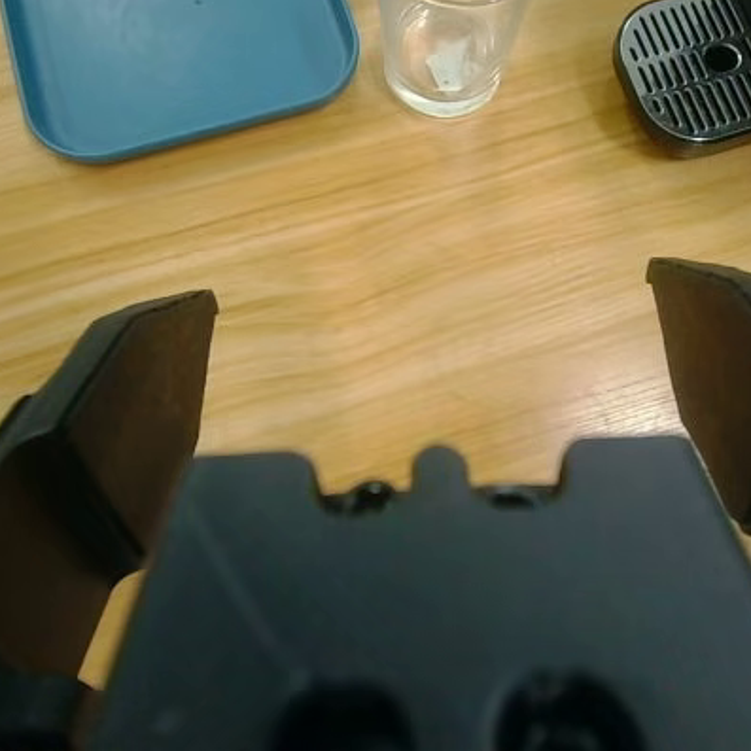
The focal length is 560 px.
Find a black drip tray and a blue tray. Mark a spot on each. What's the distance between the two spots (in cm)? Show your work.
Black drip tray: at (695, 70), depth ≈ 28.7 cm
Blue tray: at (176, 12), depth ≈ 30.0 cm
Difference across the image ≈ 27.4 cm
Depth difference = 30.0 − 28.7 = 1.3 cm
Distance = √(difference across the image² + depth difference²) = √(27.4² + 1.3²) = 27.4 cm
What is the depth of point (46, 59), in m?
0.29
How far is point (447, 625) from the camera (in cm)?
4.4
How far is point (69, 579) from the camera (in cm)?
7.8
